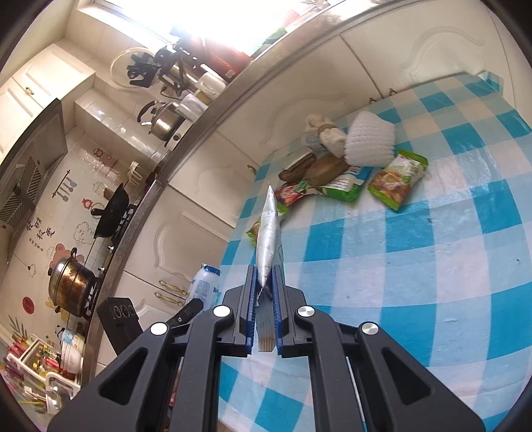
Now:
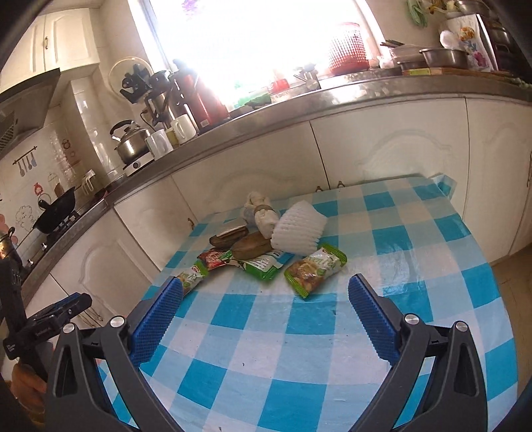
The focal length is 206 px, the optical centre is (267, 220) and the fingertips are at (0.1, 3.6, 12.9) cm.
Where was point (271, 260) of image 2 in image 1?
[350, 178]
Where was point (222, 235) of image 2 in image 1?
[291, 167]
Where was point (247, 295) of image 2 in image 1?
[335, 220]
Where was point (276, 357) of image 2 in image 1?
[381, 281]
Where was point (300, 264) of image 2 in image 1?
[382, 175]
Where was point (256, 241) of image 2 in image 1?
[329, 162]
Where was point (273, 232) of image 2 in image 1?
[346, 147]
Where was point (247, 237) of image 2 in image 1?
[317, 162]
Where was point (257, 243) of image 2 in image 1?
[330, 165]
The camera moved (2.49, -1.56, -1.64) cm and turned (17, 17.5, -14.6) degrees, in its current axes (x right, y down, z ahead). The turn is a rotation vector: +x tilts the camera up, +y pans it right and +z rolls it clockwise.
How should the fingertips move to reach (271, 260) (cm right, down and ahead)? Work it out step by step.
In image 1: (350, 178)
Lens distortion: too large to triangulate
Depth ≈ 30.5 cm
Right of the camera ≈ 0.6 cm
Down from the camera ≈ 6.1 cm
From the fingertips = (right, down, depth) - fingertips = (0.6, 6.1, 30.5) - (0.1, 3.6, 12.9) = (0.5, 2.5, 17.6) cm
If I closed now, would that point be between the fingertips? no
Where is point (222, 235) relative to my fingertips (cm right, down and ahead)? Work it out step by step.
In image 1: (291, 167)
Lens distortion: too large to triangulate
Depth ≈ 38.3 cm
Right of the camera = (x - centre x) · depth / focal length = (222 - 267) · 38.3 / 206 = -8.4 cm
Down from the camera = (y - centre y) · depth / focal length = (235 - 220) · 38.3 / 206 = 2.8 cm
From the fingertips = (right, down, depth) - fingertips = (-8.4, 2.8, 38.3) - (0.1, 3.6, 12.9) = (-8.5, -0.8, 25.4) cm
If I closed now, would that point be between the fingertips? no
